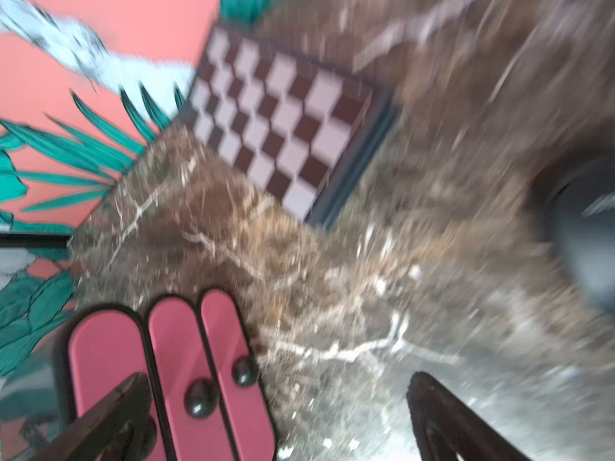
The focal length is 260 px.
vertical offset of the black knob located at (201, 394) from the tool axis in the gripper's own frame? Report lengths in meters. It's 0.116 meters down in the gripper's frame.
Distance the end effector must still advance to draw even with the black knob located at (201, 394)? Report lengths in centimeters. About 7.4 centimeters along the axis.
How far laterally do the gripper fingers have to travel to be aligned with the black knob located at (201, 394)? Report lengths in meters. Maybe 0.063 meters to the left.
